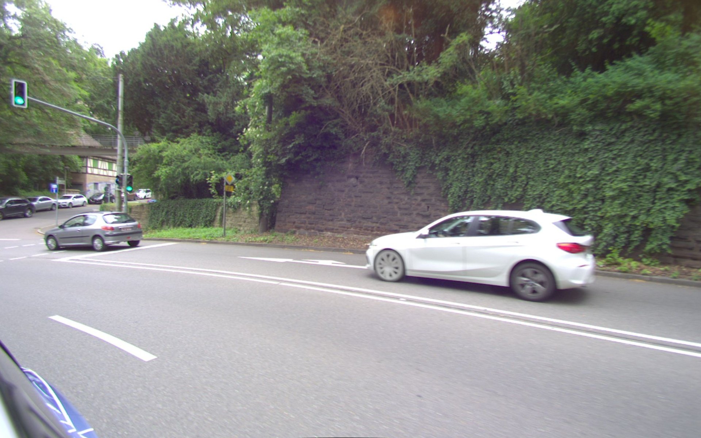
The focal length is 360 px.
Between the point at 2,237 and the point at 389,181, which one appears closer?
the point at 389,181

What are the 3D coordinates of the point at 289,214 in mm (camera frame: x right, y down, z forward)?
(-2338, -153, 15280)

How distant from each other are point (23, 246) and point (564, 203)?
21.0 meters

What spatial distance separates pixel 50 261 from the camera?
11191 millimetres

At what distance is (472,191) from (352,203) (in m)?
4.57

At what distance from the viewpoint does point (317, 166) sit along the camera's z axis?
48.3 feet

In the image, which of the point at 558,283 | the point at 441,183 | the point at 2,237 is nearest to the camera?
the point at 558,283

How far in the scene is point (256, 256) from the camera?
11434 mm

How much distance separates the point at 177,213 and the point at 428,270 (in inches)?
672

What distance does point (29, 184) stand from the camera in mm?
40994

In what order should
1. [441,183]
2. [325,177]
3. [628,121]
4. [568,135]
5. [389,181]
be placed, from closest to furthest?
1. [628,121]
2. [568,135]
3. [441,183]
4. [389,181]
5. [325,177]

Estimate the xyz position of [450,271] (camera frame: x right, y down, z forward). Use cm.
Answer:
(193, 95, 670)

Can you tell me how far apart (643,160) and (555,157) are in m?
1.83

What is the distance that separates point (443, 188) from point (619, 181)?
461cm

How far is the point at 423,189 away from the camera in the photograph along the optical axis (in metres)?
12.3

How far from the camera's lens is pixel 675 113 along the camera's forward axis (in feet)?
26.4

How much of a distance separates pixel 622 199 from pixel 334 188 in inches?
358

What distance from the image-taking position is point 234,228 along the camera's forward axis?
17.7 m

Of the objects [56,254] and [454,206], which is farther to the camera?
[56,254]

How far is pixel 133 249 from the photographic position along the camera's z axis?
13.7 meters

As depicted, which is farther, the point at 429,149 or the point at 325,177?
the point at 325,177

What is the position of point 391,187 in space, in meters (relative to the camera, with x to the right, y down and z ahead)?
(1.67, -1.07, 13.05)

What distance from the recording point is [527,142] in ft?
33.7
